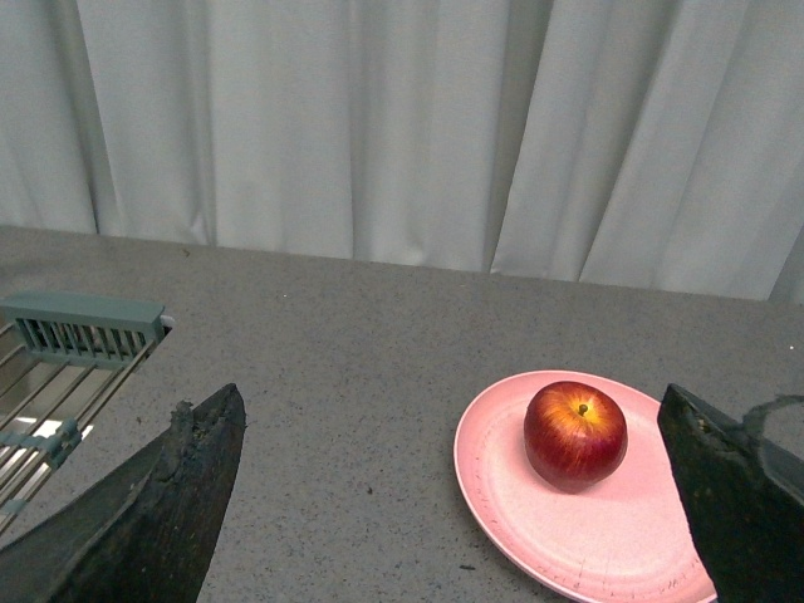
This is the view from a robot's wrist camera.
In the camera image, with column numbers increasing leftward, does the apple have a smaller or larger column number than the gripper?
smaller

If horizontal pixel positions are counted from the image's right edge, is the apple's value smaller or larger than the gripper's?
smaller

